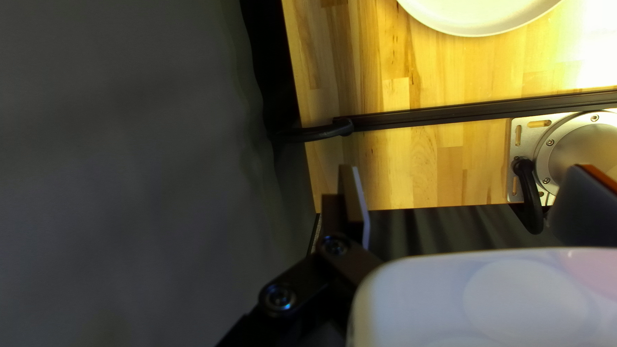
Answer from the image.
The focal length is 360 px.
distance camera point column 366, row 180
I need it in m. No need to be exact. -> 0.55 m.
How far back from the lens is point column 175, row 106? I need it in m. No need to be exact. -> 0.40 m.
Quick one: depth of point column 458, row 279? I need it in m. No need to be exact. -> 0.07 m.
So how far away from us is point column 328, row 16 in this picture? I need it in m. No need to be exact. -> 0.46 m.
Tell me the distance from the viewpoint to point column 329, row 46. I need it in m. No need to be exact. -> 0.47 m.
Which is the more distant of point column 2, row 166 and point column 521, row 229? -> Point column 521, row 229.
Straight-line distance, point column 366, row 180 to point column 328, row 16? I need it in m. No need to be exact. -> 0.24 m.
